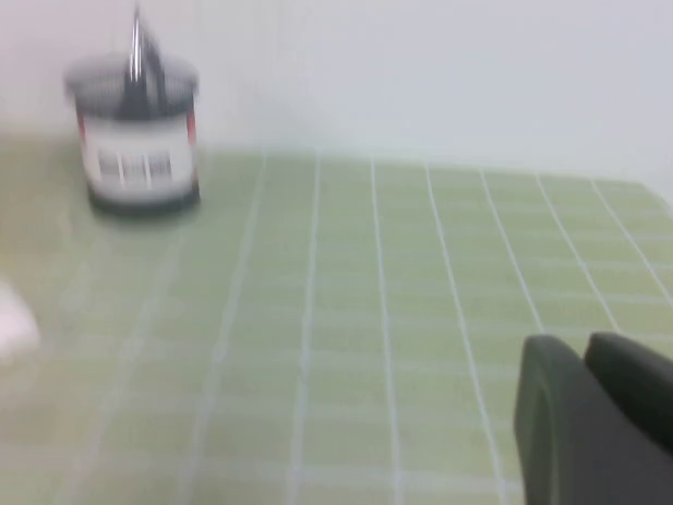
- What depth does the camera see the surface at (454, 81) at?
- It's 566 mm away.
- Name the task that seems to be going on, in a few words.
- Unclear; possibly moving over a gridded surface
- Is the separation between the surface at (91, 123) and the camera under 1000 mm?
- Yes
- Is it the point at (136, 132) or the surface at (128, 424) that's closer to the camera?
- It looks like the surface at (128, 424) is nearer.
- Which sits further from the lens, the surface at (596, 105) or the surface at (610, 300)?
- The surface at (596, 105) is further away.
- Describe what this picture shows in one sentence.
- A blurry view of a green surface with a grid of pale lines, with a dark-topped container bearing a white label at the upper left, part of a white object at the left edge, and dark gripper fingers at the lower right.
